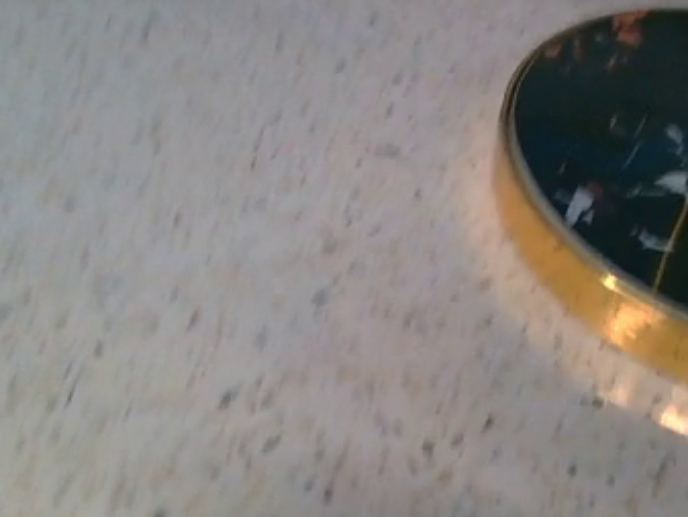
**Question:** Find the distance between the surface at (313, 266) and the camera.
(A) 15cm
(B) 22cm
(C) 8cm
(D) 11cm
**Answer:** B

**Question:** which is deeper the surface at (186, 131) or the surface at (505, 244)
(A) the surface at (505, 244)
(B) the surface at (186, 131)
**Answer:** B

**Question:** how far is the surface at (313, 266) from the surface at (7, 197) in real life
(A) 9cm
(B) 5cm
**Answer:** A

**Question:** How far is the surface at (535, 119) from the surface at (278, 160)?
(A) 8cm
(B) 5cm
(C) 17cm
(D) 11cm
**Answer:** A

